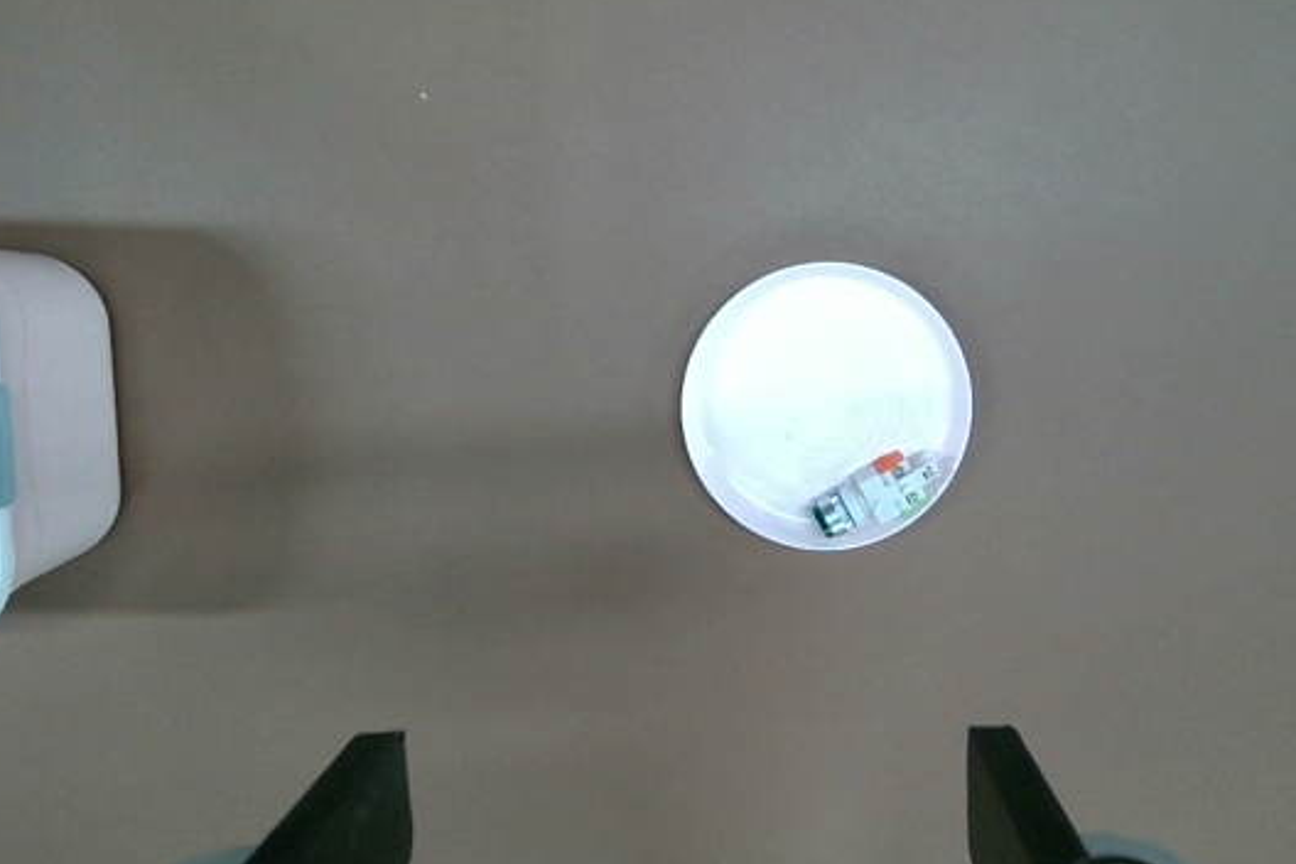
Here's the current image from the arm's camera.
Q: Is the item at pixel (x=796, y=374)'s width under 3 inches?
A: No
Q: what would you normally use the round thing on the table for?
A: it's a plate, so it's normally used for serving or holding food.
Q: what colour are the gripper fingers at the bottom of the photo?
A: black
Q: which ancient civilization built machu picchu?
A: the inca
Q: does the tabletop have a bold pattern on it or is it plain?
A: it's plain, with no bold pattern, just some soft shadows across it.
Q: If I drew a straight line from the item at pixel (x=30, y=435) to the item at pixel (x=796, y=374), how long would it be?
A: Roughly 17.2 inches
